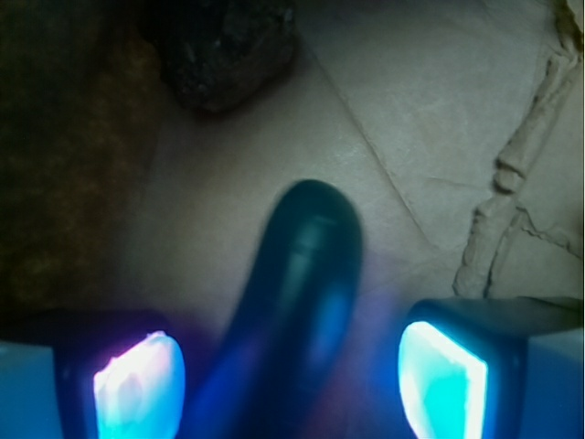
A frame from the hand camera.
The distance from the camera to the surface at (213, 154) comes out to 8.5 centimetres.
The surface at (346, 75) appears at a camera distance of 7.8 centimetres.
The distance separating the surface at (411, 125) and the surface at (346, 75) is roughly 2.1 centimetres.
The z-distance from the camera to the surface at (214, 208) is 8.4 centimetres.
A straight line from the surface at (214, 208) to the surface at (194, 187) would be 0.9 centimetres long.
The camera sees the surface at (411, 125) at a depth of 7.4 centimetres.
